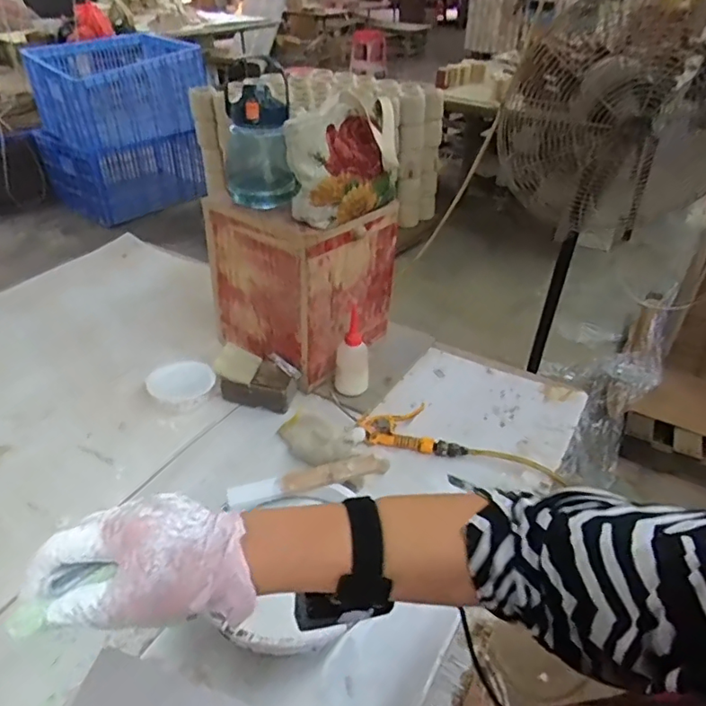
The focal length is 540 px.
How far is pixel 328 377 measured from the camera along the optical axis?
3.319 ft

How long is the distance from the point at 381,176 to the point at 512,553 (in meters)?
0.69

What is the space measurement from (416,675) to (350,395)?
0.48 m

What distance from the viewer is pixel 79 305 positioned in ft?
4.19

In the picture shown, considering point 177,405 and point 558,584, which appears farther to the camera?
point 177,405

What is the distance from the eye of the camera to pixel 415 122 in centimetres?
256.7

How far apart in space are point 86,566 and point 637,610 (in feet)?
0.99

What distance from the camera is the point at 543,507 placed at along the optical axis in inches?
13.77

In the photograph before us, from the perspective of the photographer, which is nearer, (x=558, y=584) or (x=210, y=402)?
(x=558, y=584)

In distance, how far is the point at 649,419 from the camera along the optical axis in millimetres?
1782

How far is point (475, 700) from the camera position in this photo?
92.6cm

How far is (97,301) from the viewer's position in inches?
50.89

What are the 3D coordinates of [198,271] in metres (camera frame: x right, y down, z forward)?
(-0.390, -0.206, 1.368)

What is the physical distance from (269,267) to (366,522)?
24.10 inches

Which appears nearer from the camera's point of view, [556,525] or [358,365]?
[556,525]

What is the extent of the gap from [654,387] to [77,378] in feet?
5.58

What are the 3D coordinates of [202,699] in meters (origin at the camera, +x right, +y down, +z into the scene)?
(-0.091, 0.209, 0.326)

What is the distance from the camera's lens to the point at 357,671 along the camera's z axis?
0.60 m

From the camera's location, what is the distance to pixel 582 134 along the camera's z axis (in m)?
1.19

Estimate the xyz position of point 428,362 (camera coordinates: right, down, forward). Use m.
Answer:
(0.152, 0.019, 1.079)

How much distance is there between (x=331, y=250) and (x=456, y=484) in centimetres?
42.6

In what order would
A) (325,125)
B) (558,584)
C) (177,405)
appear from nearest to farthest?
(558,584)
(325,125)
(177,405)

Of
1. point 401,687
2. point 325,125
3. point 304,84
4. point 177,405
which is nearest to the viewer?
point 401,687
